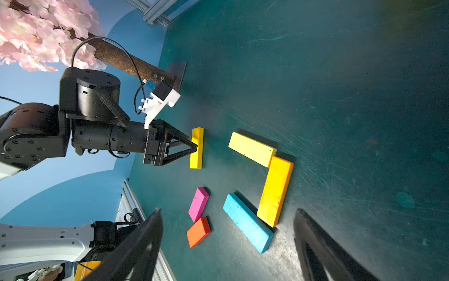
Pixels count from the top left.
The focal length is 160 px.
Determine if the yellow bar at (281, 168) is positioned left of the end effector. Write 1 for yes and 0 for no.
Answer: 0
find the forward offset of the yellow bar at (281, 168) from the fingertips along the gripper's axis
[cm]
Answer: About 11.9 centimetres
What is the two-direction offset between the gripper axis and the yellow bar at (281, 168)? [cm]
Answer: 8.0 centimetres right / 5.1 centimetres down
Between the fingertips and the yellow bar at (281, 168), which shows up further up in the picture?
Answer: The yellow bar at (281, 168)
